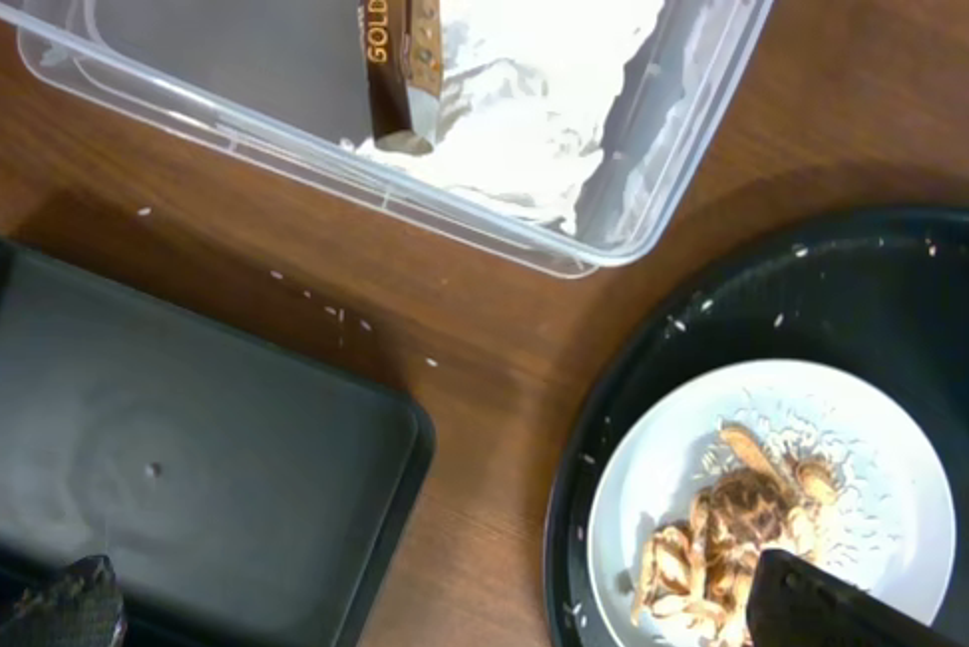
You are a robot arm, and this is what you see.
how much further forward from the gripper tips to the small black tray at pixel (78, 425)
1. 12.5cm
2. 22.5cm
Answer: 2
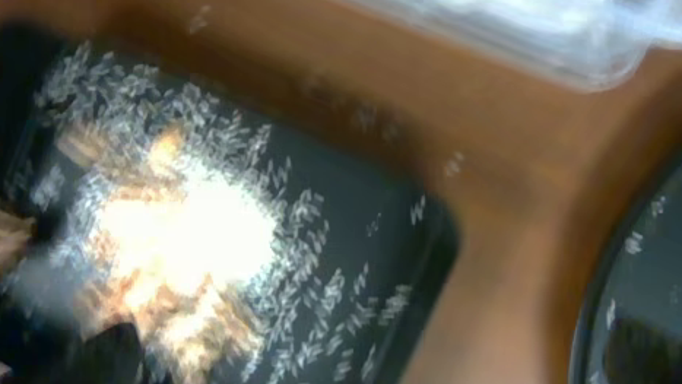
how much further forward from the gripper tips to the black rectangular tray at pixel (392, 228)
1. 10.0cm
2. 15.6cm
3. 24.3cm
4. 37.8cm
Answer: 2
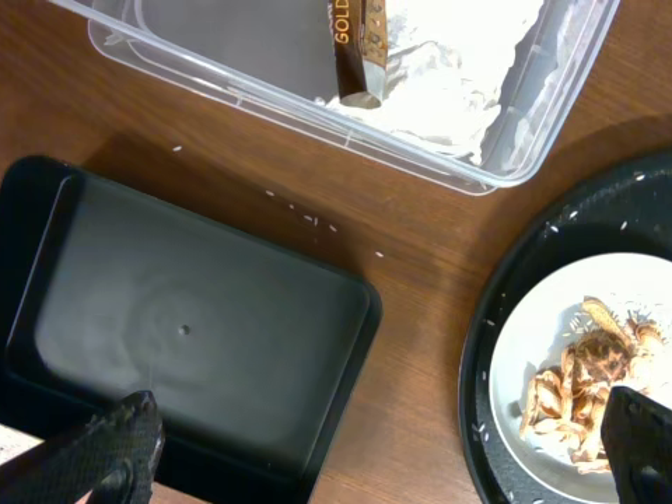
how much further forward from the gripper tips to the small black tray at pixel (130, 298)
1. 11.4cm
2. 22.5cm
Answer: 2
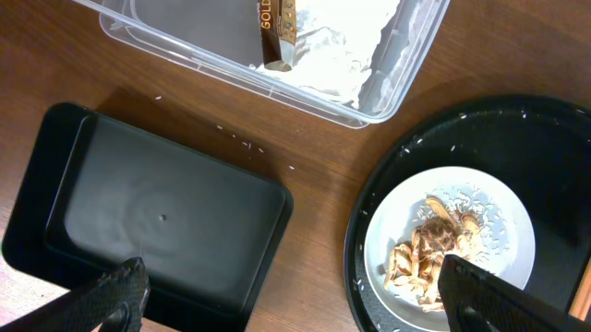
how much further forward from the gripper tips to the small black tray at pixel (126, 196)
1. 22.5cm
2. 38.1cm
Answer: 1
